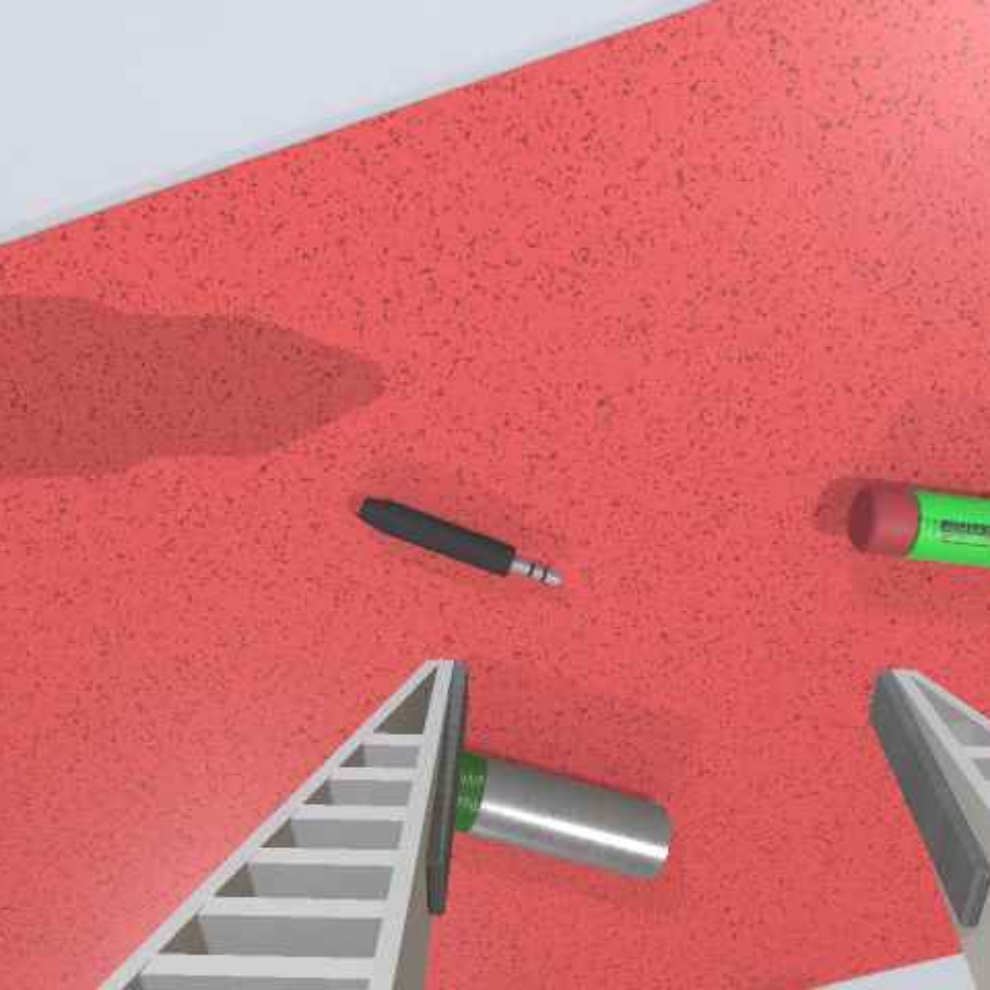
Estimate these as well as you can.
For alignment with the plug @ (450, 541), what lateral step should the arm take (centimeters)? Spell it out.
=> Left: four centimetres.
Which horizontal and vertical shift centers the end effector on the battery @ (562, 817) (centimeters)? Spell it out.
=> Left: one centimetre and down: twelve centimetres.
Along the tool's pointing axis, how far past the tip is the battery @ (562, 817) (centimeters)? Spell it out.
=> Ten centimetres.
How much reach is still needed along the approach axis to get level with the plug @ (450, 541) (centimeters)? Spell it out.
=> Eleven centimetres.
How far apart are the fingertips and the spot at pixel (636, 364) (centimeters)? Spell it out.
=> Twelve centimetres.
